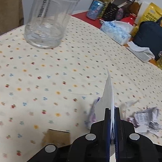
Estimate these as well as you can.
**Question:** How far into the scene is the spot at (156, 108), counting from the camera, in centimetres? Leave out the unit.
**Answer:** 24.8

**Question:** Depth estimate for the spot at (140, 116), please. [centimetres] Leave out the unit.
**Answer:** 25.8

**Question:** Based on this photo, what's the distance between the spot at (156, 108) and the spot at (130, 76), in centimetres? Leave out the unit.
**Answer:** 18.7

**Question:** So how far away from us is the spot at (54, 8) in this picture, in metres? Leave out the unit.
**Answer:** 0.271

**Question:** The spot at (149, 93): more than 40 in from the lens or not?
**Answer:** no

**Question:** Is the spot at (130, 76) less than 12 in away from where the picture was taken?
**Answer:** no

